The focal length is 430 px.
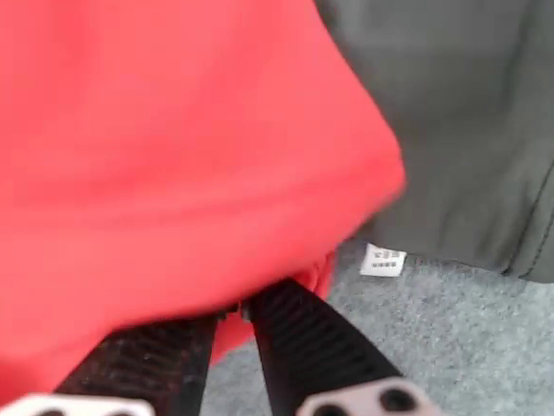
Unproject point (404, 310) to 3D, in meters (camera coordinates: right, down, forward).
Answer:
(0.050, 0.040, 0.173)

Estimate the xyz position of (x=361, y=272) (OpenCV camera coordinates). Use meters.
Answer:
(0.032, 0.024, 0.165)

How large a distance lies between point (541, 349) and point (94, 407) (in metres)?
0.193

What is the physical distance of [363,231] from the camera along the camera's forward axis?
0.156 metres

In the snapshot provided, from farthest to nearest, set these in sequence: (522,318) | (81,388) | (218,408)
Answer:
(522,318), (218,408), (81,388)

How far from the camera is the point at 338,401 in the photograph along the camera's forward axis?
0.075 metres

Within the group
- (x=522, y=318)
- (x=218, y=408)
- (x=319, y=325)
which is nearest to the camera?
(x=319, y=325)

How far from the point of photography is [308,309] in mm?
106

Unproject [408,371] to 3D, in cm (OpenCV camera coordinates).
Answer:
(5.4, 6.6, 17.9)

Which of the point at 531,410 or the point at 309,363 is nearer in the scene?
the point at 309,363

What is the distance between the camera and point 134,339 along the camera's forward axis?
9.4 centimetres

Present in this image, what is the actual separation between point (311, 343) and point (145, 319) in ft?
0.128

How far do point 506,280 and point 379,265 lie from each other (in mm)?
58

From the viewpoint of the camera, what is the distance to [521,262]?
0.161 m

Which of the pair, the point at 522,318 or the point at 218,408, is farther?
the point at 522,318

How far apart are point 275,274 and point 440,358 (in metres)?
0.102

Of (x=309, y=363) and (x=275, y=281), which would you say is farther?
(x=275, y=281)

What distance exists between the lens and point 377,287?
168 millimetres

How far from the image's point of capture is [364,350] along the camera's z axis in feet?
0.300

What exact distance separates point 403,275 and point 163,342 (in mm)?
106

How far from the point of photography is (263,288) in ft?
0.388

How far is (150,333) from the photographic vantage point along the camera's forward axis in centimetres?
9.7
